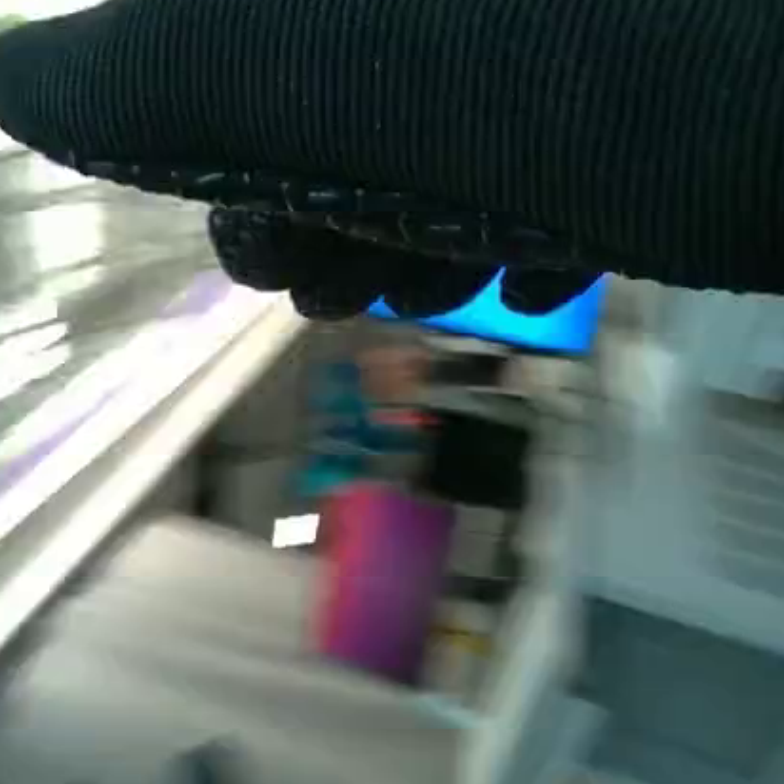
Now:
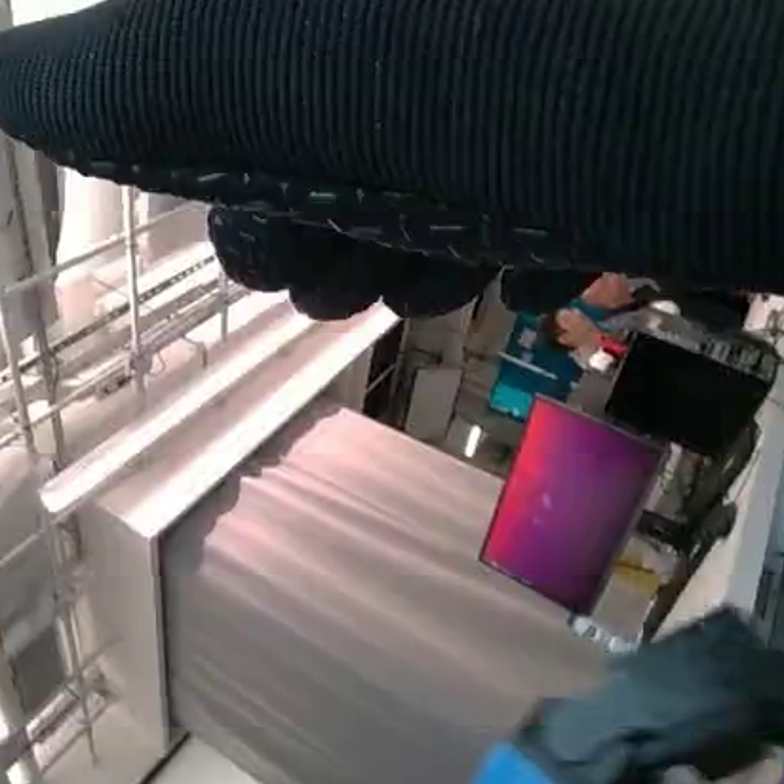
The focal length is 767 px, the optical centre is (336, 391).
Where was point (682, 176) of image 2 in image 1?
on the gripper
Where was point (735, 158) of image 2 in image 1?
on the gripper
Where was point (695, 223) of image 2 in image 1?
on the gripper
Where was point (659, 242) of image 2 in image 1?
on the gripper
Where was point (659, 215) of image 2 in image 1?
on the gripper
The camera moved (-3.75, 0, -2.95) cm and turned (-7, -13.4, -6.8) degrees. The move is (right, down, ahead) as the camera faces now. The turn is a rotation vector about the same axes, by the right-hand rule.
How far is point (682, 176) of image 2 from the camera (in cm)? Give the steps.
Same point in image 1: it moves with the camera, so can't triangulate
Estimated depth ≈ 6.4 cm
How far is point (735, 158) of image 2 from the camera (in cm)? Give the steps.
Same point in image 1: it moves with the camera, so can't triangulate
Estimated depth ≈ 6.1 cm
